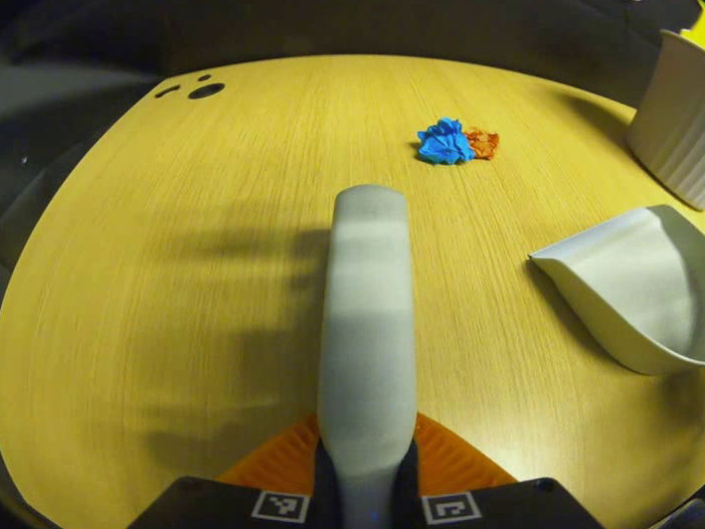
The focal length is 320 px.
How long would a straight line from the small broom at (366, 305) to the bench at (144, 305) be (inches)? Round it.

6

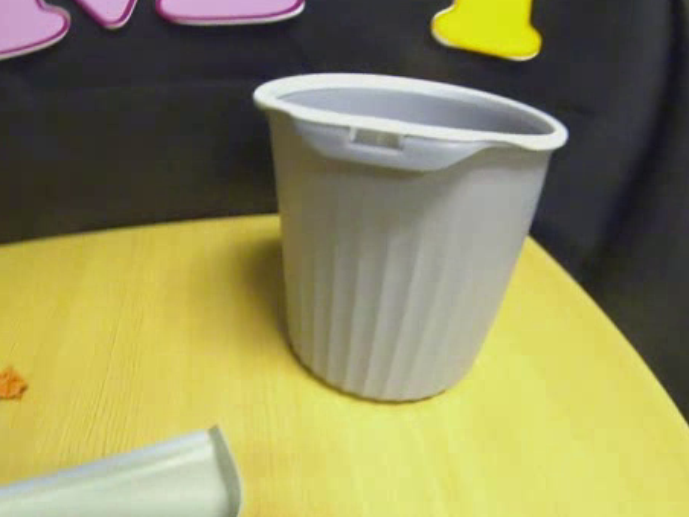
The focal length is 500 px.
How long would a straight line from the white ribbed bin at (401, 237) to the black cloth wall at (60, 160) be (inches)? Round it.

17

